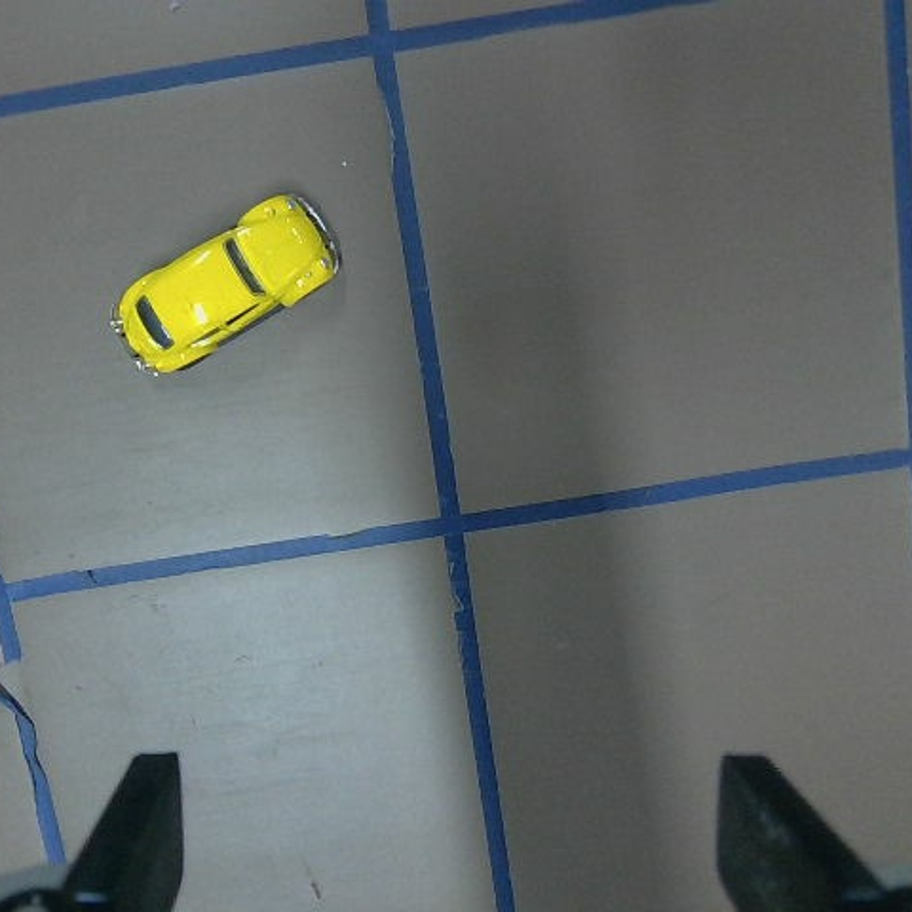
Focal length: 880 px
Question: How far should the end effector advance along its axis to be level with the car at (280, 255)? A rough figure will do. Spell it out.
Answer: Twenty-six centimetres.

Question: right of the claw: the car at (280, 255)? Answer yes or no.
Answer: No.

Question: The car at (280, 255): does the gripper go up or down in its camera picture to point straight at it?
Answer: Up.

